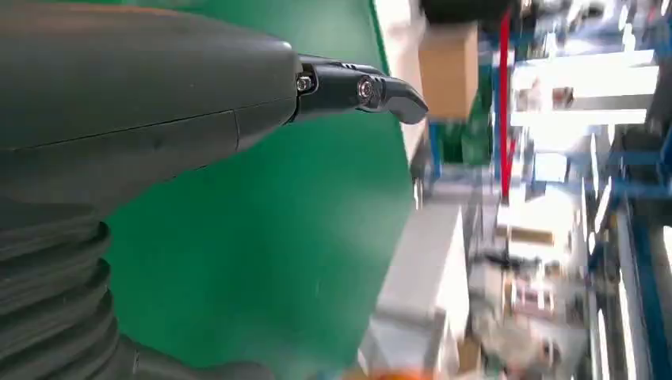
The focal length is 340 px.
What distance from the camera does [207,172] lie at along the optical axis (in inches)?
12.44

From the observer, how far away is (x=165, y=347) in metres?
0.287

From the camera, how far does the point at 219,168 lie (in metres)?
0.330

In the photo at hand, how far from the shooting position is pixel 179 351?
301 mm
